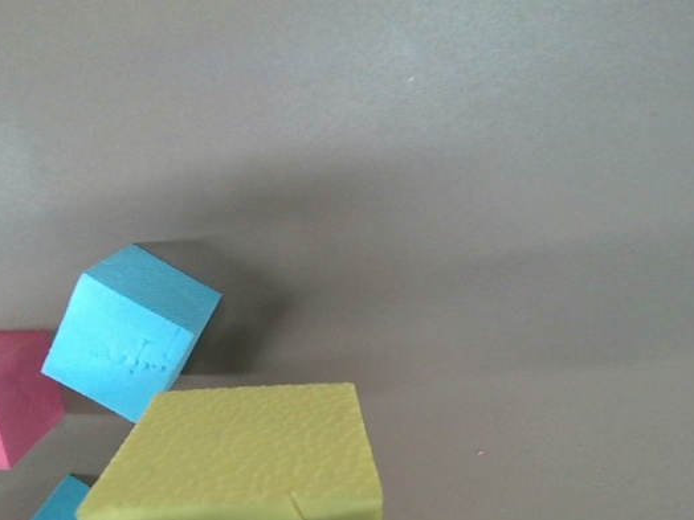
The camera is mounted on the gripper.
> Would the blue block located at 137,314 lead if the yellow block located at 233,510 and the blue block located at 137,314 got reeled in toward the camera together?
No
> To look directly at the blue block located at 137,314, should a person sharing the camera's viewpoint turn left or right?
Left
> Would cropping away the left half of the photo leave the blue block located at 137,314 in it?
No
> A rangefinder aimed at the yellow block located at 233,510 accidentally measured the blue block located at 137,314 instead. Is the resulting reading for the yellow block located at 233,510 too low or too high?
Too high
